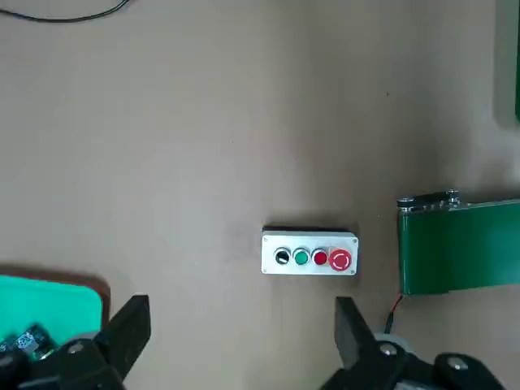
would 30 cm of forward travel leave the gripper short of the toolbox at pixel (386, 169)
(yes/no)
Not in the image
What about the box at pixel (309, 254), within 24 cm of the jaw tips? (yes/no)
No
